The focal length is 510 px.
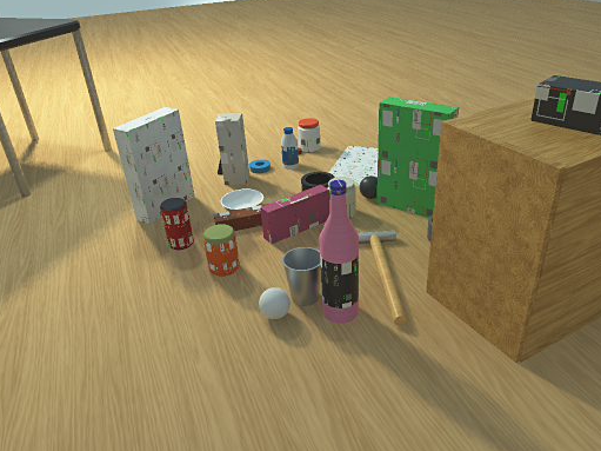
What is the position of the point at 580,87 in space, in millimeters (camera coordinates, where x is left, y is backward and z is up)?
(-457, -831, 225)

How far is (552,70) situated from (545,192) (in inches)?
82.64

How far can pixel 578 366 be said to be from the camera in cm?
91.2

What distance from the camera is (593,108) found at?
32.06 inches

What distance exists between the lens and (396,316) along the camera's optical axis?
102.0 centimetres

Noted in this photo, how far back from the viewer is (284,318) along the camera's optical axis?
3.510 ft

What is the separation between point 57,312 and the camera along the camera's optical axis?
113.1 centimetres

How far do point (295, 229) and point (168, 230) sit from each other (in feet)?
1.062

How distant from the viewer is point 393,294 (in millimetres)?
1075

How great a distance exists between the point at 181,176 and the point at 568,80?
103.0cm

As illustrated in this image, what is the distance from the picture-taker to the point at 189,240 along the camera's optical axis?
132.0 centimetres

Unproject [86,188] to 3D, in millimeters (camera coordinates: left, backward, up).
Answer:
(694, -1663, 118)

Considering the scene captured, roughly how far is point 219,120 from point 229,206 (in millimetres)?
262

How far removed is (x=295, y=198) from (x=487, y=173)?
1.875ft

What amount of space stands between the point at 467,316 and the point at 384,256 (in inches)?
10.11

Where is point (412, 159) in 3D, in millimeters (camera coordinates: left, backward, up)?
(-292, -1332, 172)

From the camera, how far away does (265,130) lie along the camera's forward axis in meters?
2.032

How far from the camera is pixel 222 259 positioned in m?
1.180
